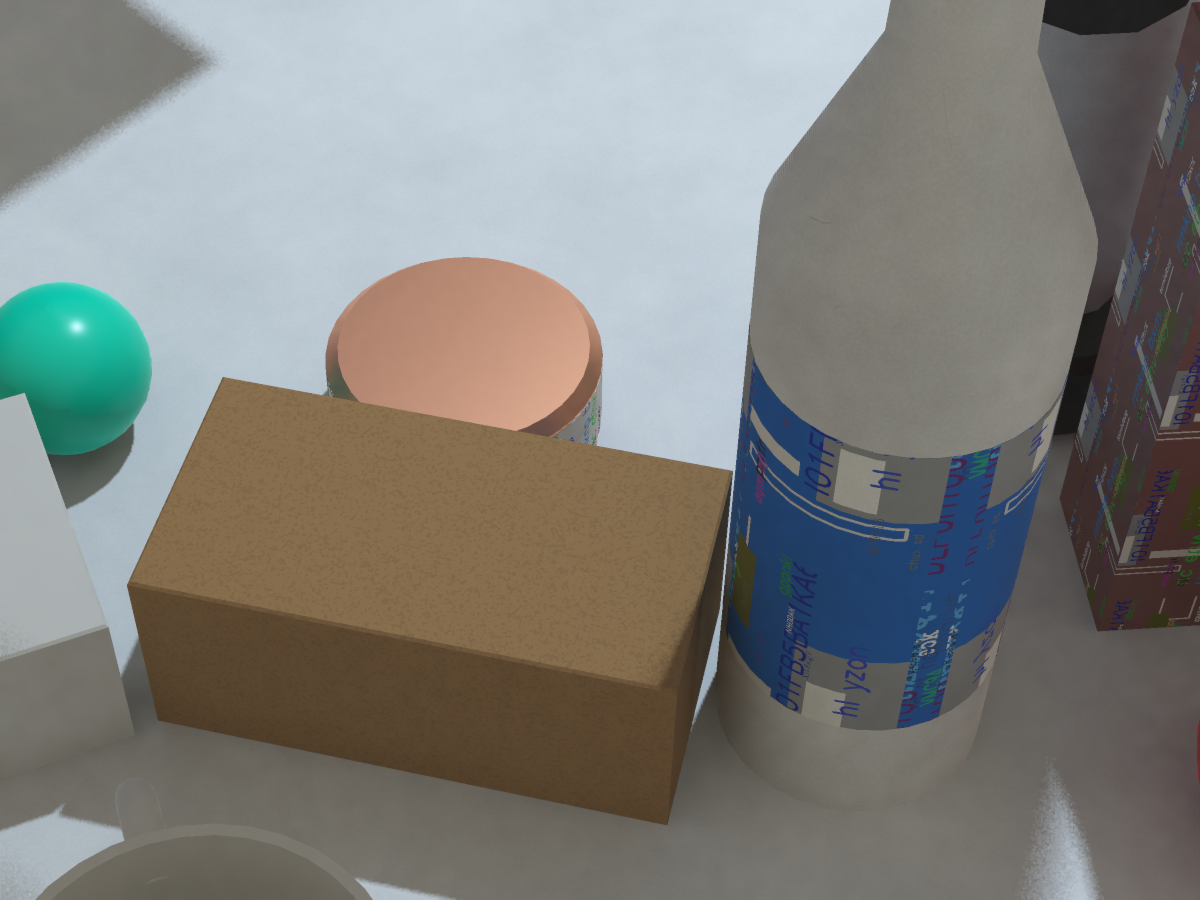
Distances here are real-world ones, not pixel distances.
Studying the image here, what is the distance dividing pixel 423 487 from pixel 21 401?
0.410 feet

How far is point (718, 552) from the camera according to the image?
2.057ft

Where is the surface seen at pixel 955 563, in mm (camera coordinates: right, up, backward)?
(86, -27, -548)

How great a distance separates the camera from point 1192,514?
2.070ft

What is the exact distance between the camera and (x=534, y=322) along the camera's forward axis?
70.1 centimetres

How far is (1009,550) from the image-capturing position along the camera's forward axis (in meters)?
0.562

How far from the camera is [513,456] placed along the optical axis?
2.055 feet

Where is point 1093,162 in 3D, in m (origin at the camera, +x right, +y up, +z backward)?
(0.142, 0.083, -0.656)

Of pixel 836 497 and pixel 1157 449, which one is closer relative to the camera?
pixel 836 497

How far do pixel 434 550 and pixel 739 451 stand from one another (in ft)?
0.298

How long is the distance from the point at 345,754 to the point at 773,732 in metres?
0.120

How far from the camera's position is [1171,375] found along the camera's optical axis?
0.589 m

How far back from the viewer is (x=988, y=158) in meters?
0.470

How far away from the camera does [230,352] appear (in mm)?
738

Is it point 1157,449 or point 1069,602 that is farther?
point 1069,602

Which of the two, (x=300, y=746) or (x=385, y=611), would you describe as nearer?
(x=385, y=611)

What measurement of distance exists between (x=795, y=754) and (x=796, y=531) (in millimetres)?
91

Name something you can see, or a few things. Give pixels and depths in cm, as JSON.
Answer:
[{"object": "ball", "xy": [74, 364], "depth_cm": 67.1}, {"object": "box", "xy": [435, 597], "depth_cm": 59.4}]
